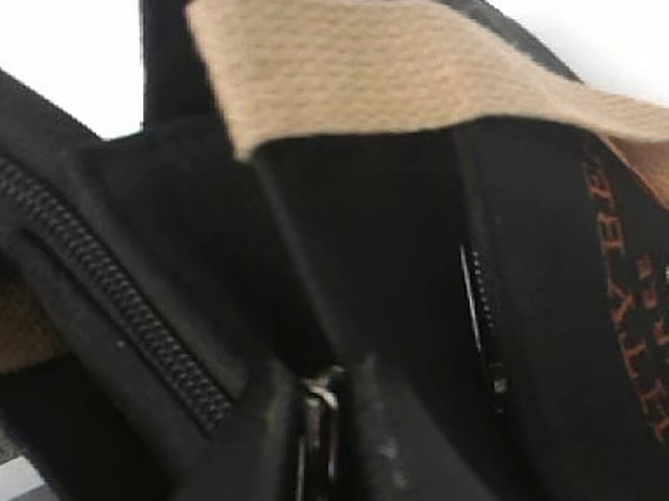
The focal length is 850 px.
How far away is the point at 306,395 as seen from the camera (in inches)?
4.34

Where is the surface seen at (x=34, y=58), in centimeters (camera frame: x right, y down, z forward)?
(-14.3, -9.2, 41.3)

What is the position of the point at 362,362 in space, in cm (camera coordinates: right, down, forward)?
(0.4, 1.5, 11.3)

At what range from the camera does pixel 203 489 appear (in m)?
0.086

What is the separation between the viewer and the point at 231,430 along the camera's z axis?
9.8 centimetres

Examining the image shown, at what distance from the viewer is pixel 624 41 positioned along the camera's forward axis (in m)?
0.293

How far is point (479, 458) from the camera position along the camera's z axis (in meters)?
0.123

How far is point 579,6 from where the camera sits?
30.0cm

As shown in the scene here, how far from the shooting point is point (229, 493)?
0.278ft

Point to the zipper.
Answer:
(39, 222)

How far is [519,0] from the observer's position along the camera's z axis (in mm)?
309
